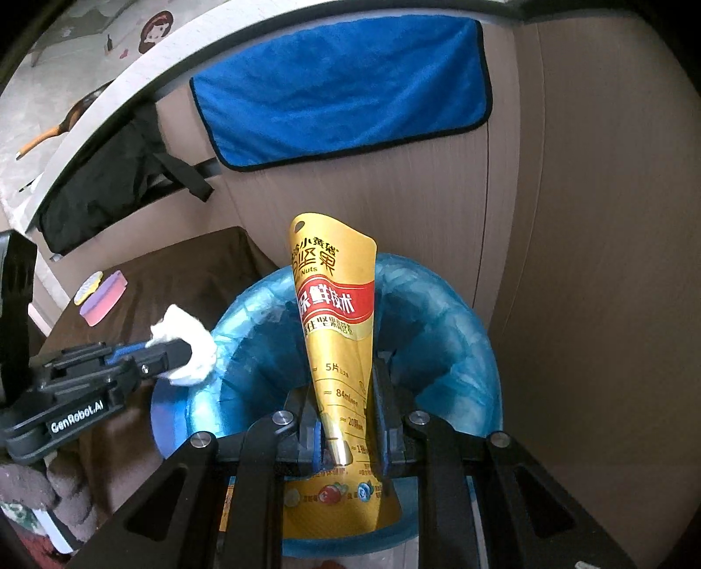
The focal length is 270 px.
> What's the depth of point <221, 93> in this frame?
Approximately 23.3 centimeters.
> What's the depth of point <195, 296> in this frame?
Approximately 28.3 centimeters.
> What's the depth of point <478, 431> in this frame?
Approximately 12.8 centimeters.
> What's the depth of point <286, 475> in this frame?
Approximately 6.4 centimeters.
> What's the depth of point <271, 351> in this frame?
Approximately 25.9 centimeters.
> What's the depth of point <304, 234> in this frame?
Approximately 11.1 centimeters.
